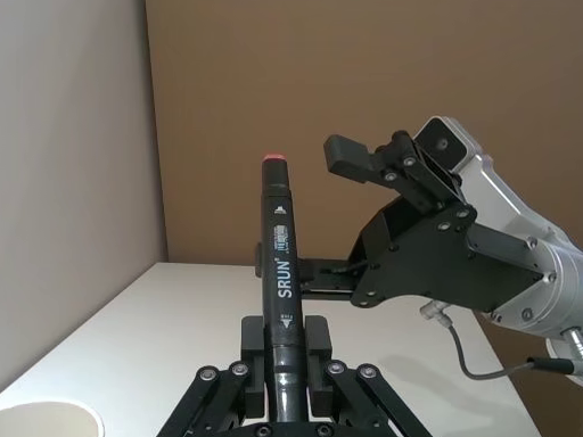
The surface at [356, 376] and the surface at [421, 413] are 31.8 centimetres apart.
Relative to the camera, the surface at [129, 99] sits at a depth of 69.7 centimetres.
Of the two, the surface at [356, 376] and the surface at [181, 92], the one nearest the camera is the surface at [356, 376].
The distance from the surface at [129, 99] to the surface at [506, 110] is 56.9 centimetres.
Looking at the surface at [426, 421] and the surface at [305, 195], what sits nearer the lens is the surface at [426, 421].
